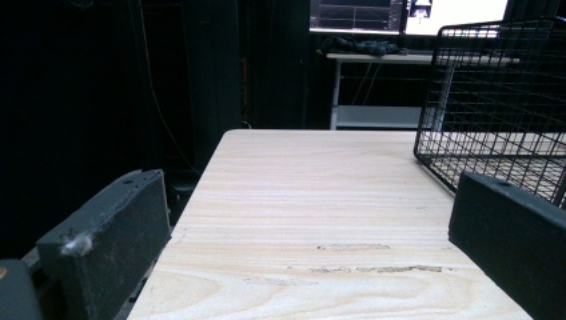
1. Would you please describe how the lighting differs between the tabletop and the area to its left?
The tabletop is well lit, while the area to its left is very dark.
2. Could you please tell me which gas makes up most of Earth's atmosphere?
Nitrogen.
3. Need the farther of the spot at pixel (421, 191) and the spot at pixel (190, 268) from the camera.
The spot at pixel (421, 191) is deeper.
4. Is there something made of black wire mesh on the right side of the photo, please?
Yes, there is.
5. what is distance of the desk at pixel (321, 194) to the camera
Somewhere near 31.4 centimetres.
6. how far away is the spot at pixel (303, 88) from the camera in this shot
Approximately 165.0 centimetres.
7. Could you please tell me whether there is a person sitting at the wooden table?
No, nobody is sitting at the table.
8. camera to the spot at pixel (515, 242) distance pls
About 6.6 centimetres.
